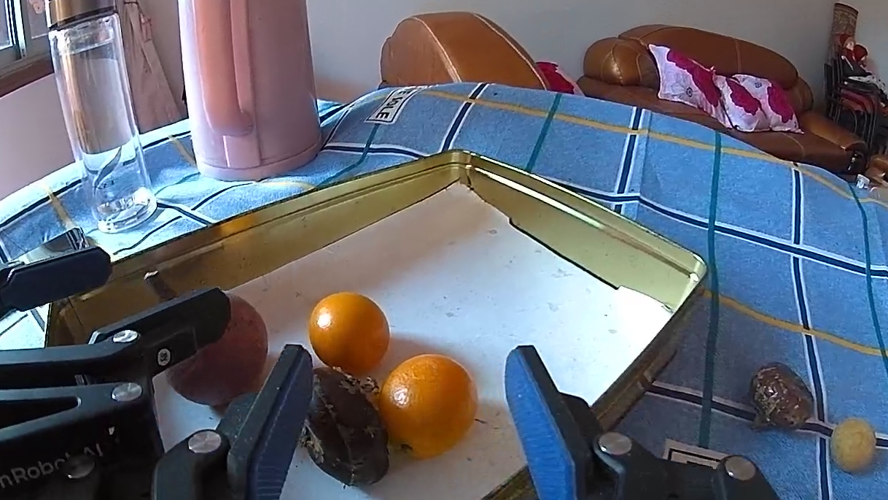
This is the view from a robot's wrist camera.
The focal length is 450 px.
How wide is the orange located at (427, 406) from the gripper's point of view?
Somewhere near 3.6 cm.
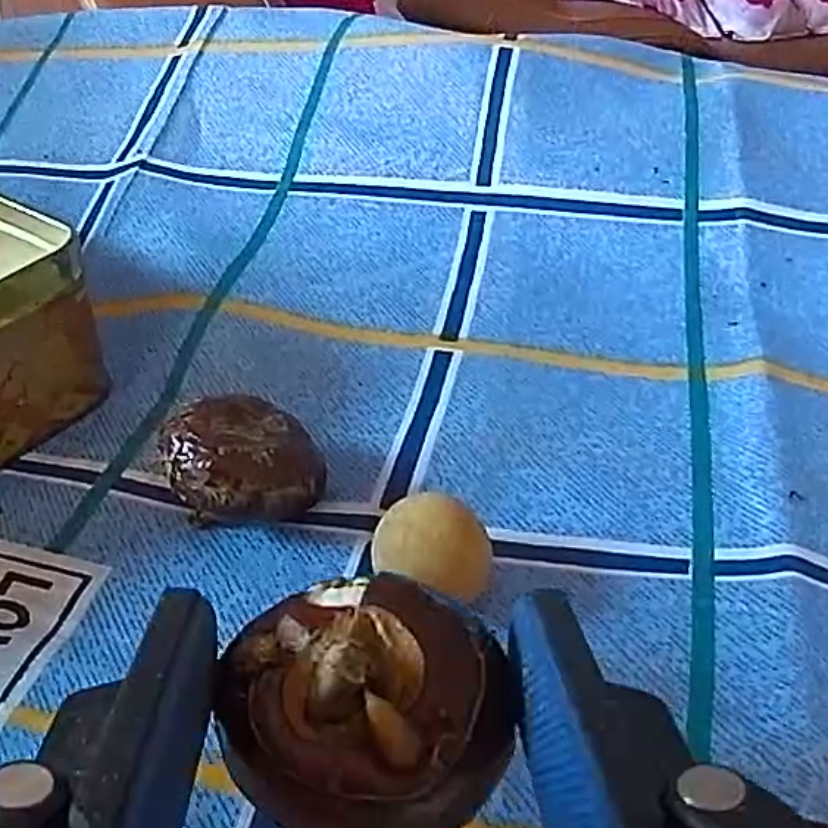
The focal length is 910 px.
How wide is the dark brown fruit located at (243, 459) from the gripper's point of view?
Somewhere near 3.7 cm.
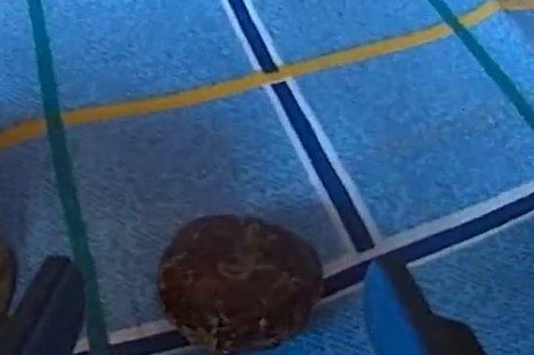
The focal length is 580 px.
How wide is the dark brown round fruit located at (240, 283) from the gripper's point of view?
Somewhere near 3.9 cm.
